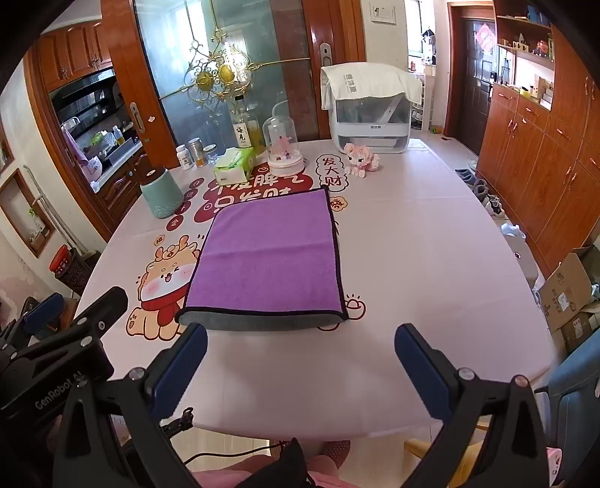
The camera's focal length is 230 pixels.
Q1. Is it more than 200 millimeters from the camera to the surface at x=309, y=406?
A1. Yes

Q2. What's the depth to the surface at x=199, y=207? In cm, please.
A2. Around 59.5 centimeters

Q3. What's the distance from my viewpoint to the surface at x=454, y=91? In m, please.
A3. Around 1.871 meters

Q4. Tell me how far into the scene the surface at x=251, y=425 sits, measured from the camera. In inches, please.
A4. Around 10.0 inches

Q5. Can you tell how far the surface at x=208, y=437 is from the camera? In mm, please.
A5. Around 776 millimeters

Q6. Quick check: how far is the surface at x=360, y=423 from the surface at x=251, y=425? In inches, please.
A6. Around 5.9 inches

